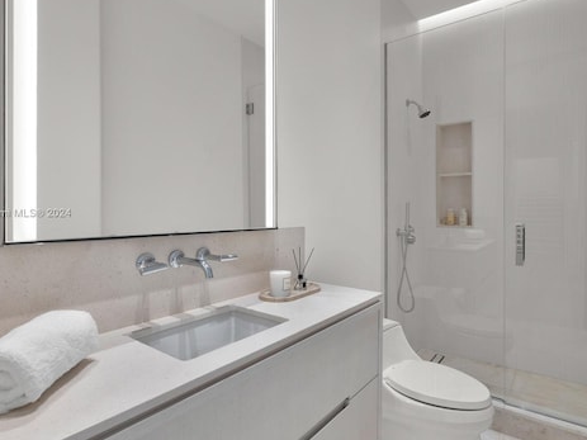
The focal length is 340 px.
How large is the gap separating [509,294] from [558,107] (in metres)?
1.13

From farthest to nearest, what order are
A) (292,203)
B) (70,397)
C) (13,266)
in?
(292,203) → (13,266) → (70,397)

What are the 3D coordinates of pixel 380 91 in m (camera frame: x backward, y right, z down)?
(-2.09, 0.55, -0.80)

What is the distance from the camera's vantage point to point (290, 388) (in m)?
0.93

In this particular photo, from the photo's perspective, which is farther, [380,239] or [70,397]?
[380,239]

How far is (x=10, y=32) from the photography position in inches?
33.2

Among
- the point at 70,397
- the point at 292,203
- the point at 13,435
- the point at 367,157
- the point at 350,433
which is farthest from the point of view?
the point at 367,157

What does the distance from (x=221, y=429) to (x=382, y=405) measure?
993mm

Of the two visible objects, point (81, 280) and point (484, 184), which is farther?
point (484, 184)

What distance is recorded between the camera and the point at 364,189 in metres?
1.98

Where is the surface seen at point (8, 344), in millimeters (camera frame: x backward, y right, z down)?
(-605, -472, 206)

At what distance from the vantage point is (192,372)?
0.73 meters

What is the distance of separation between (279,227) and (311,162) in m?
0.38

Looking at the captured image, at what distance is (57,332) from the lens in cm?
70

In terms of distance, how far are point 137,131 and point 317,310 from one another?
81 centimetres

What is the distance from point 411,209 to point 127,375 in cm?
198

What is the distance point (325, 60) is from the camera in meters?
1.74

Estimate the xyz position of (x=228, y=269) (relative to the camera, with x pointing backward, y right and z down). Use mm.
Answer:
(-1321, -240, 186)

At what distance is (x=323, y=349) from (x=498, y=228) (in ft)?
5.13

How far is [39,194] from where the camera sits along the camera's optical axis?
893mm

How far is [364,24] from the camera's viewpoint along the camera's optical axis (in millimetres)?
1970

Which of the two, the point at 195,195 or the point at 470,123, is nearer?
the point at 195,195

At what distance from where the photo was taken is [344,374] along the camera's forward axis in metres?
1.15
